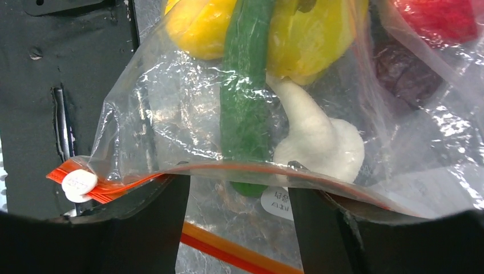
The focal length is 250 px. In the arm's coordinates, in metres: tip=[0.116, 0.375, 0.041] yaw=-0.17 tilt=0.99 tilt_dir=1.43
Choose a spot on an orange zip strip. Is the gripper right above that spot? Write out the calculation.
Orange zip strip: at (197, 238)
Spot straight below the gripper: (238, 165)
Offset right in the image ≈ -0.022 m
Offset up in the image ≈ -0.040 m
Image right, in the arm's axes = (cos(yaw), sin(yaw)) = (cos(-0.17), sin(-0.17)) = (0.986, -0.169)
Image up, in the arm's axes = (-sin(yaw), cos(yaw)) = (0.169, 0.986)
Move = offset right * image right + offset up * image up = -0.022 * (0.986, -0.169) + (-0.040) * (0.169, 0.986) = (-0.028, -0.036) m
New position = tip + move = (0.116, 0.375) + (-0.028, -0.036) = (0.088, 0.339) m
Length of the move = sqrt((-0.028)^2 + (-0.036)^2) = 0.046 m
Lined up (within 0.02 m)? 0.046 >= 0.02, so no
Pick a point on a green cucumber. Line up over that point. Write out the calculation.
Green cucumber: at (244, 111)
Spot straight below the gripper: (238, 165)
Offset right in the image ≈ 0.004 m
Offset up in the image ≈ 0.028 m
Image right, in the arm's axes = (cos(yaw), sin(yaw)) = (cos(-0.17), sin(-0.17)) = (0.986, -0.169)
Image up, in the arm's axes = (-sin(yaw), cos(yaw)) = (0.169, 0.986)
Move = offset right * image right + offset up * image up = 0.004 * (0.986, -0.169) + 0.028 * (0.169, 0.986) = (0.009, 0.027) m
New position = tip + move = (0.116, 0.375) + (0.009, 0.027) = (0.125, 0.402) m
Length of the move = sqrt(0.009^2 + 0.027^2) = 0.028 m
Lined up before moving (within 0.02 m)? 0.028 >= 0.02, so no
